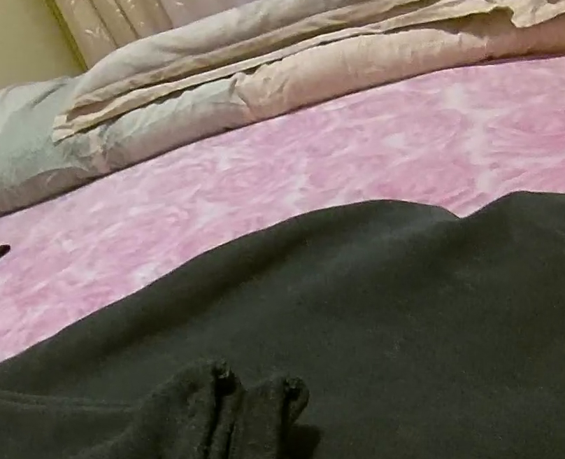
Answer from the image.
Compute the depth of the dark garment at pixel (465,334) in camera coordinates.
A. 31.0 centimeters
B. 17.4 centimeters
B. 17.4 centimeters
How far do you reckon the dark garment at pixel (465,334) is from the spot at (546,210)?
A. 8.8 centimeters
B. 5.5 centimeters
A. 8.8 centimeters
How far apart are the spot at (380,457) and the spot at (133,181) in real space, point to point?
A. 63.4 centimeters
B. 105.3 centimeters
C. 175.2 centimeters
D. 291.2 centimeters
A. 63.4 centimeters
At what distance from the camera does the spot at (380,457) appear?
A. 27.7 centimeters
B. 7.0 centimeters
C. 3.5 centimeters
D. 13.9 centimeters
D. 13.9 centimeters
